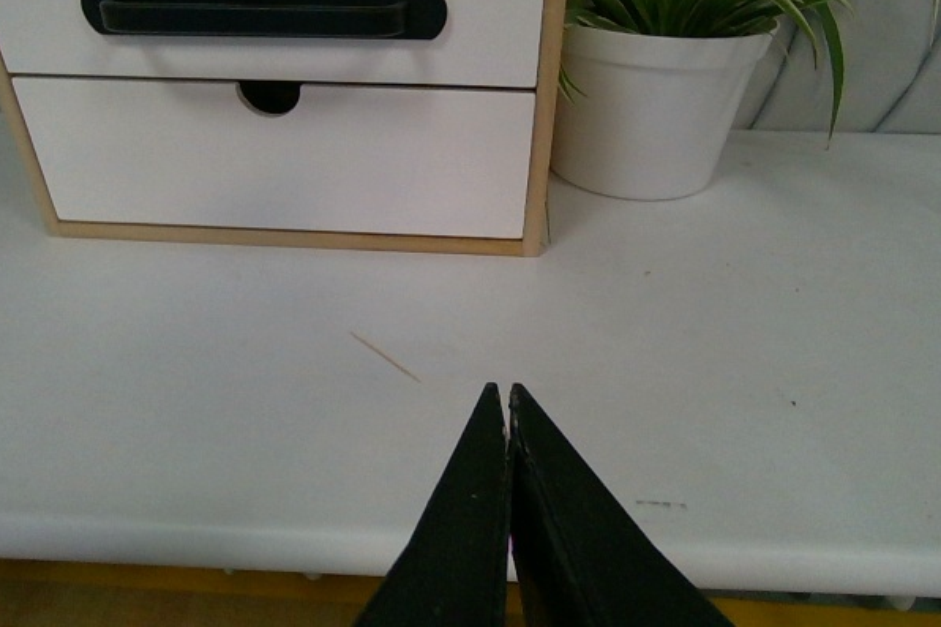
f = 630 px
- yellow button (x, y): no yellow button in this image
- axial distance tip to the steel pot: not in view
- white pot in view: yep
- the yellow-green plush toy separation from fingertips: yellow-green plush toy not visible
